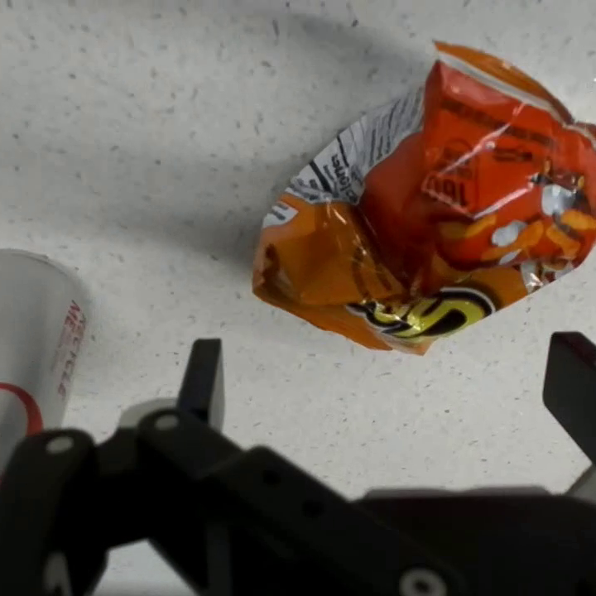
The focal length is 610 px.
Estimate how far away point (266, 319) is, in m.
0.262
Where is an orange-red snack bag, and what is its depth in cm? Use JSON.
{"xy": [459, 197], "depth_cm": 15.6}
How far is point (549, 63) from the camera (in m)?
0.188
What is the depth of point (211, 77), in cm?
19.0
